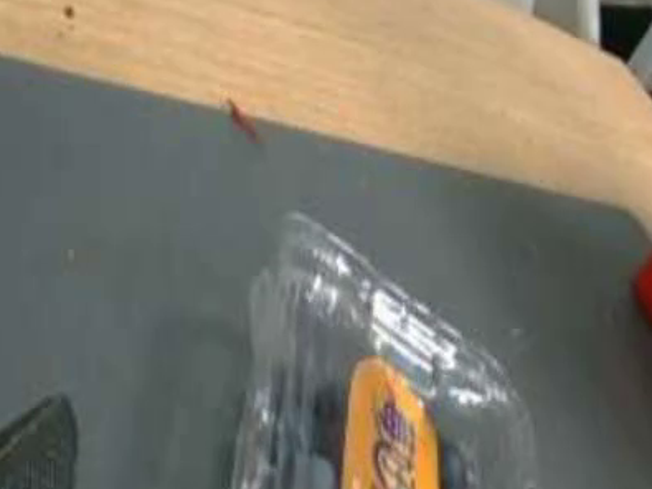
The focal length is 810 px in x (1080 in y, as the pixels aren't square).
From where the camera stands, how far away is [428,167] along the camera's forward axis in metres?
0.460

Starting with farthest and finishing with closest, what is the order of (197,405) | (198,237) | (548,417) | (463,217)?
(463,217) → (548,417) → (198,237) → (197,405)

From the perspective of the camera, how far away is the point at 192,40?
0.408 m

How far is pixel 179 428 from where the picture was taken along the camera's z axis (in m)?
0.249

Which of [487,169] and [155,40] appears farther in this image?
[487,169]

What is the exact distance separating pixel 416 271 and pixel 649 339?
0.178 metres

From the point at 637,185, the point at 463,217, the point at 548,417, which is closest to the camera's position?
the point at 548,417

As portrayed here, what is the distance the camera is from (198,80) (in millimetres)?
387

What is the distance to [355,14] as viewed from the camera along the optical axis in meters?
0.549

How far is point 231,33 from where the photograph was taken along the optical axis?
434 millimetres

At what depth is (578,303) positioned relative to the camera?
45.4 cm

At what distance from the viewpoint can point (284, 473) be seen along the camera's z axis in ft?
0.827

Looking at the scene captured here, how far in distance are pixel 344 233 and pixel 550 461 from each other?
11.9 cm

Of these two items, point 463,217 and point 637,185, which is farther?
point 637,185

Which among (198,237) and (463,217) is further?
(463,217)

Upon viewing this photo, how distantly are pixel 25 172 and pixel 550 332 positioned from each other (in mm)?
263

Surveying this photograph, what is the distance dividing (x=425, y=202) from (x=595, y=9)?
1.859m

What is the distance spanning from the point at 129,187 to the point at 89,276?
4.7cm

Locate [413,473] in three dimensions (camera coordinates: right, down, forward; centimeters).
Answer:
(2.7, 5.3, 24.6)

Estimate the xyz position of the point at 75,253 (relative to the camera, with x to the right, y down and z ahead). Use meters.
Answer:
(-0.084, 0.003, 0.273)

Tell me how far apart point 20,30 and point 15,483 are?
0.257 metres

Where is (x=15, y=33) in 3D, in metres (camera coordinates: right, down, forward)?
(-0.126, -0.064, 0.333)

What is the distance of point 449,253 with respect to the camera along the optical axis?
411mm
